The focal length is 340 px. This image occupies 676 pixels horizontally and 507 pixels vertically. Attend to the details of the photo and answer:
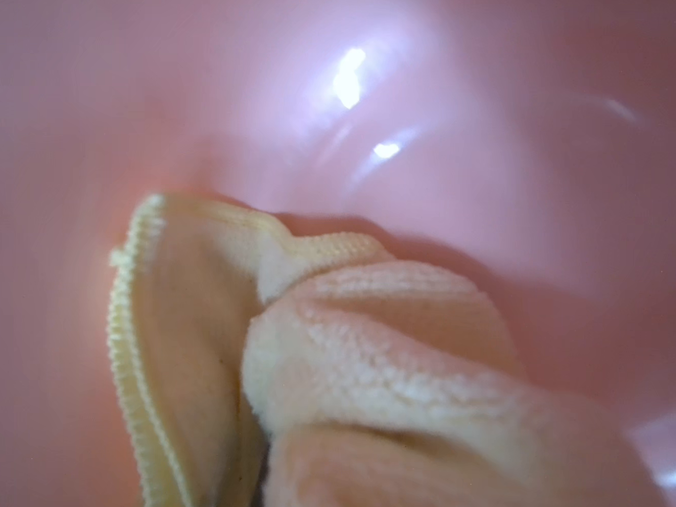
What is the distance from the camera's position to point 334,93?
3.41 inches

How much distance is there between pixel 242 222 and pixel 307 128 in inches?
1.13

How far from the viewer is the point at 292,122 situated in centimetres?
8.7

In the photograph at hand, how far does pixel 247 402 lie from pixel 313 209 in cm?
5.4

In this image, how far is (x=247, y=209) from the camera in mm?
91

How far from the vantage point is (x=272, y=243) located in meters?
0.091

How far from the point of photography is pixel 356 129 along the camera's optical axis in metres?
0.090

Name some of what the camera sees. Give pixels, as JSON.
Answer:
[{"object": "cloth", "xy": [358, 364]}]

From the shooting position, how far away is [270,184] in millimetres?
92

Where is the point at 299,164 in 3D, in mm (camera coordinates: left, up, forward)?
(11, 22, 91)

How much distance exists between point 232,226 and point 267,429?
0.048 meters

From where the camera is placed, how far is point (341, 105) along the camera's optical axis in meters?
0.088

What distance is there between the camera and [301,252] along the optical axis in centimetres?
8.9

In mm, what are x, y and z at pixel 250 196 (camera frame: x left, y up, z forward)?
(25, 15, 91)
